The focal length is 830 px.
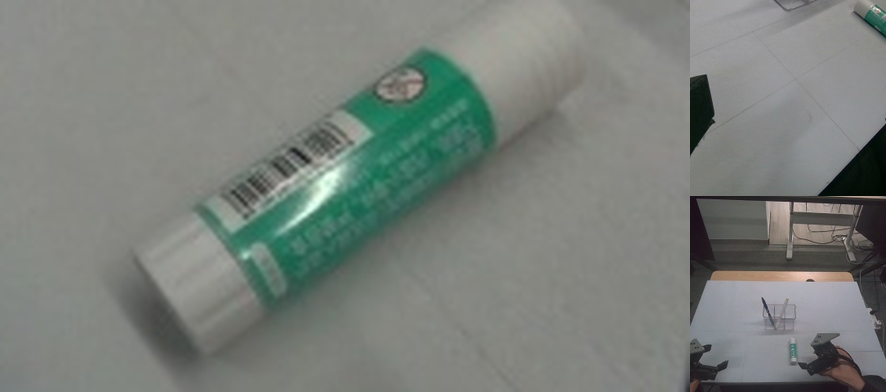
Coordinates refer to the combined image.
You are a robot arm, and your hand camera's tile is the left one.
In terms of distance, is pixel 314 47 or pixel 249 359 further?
pixel 314 47

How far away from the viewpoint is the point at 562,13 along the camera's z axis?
0.17 meters

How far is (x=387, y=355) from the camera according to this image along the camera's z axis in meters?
0.16

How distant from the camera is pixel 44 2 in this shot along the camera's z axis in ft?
0.68

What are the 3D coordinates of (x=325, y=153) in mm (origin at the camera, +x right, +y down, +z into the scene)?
(-4, -8, 156)

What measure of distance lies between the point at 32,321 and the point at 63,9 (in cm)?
8.4

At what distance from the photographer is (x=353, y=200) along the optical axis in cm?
15.5

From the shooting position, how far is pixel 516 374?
0.535 feet

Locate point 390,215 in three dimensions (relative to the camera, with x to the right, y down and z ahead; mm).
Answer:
(8, 4, 162)

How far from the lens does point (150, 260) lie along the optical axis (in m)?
0.15

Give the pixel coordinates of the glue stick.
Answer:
[360,172]

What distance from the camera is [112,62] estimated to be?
0.20 meters

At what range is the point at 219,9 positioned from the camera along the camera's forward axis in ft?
0.67

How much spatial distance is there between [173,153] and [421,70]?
0.06 meters

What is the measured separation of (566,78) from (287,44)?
0.210 feet

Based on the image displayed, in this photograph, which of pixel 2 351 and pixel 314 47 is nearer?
pixel 2 351
